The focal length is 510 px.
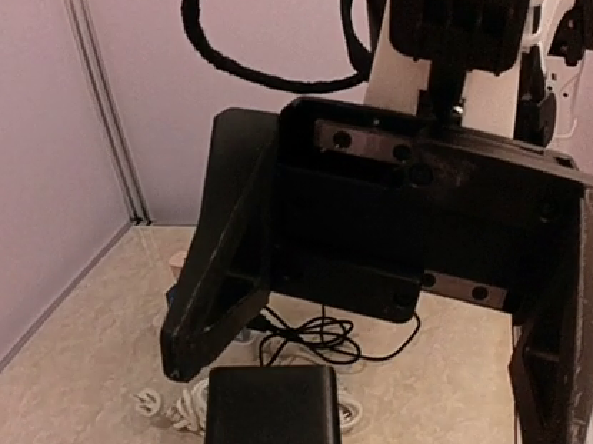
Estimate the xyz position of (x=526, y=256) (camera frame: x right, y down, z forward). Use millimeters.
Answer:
(69, 9, 141)

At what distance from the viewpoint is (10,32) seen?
0.706m

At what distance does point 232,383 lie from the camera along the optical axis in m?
0.091

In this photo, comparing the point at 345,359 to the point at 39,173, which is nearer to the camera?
the point at 345,359

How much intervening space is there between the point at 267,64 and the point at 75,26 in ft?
1.269

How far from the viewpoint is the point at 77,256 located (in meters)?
0.888

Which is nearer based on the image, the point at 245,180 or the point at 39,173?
the point at 245,180

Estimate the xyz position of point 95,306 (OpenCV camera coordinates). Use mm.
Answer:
(-327, 134, 768)

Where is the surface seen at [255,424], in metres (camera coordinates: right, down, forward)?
(-0.007, 0.036, 0.085)

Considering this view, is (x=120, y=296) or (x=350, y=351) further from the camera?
(x=120, y=296)

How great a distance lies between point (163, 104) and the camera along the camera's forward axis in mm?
928

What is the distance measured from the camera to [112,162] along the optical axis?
985 millimetres

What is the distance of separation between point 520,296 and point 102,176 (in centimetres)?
93.5

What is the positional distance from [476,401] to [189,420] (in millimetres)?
323

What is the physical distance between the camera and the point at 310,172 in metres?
0.151

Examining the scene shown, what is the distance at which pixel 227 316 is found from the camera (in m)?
0.136

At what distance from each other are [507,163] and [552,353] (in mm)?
54

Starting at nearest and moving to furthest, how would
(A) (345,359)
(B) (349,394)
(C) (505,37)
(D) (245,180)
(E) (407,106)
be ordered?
(C) (505,37) < (D) (245,180) < (E) (407,106) < (B) (349,394) < (A) (345,359)

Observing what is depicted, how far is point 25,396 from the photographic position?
0.603 metres

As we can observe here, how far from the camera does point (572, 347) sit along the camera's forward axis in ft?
0.312

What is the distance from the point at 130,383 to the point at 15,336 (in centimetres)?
27.4

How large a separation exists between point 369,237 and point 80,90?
889 millimetres

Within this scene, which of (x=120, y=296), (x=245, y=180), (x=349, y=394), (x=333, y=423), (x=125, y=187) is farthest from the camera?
(x=125, y=187)
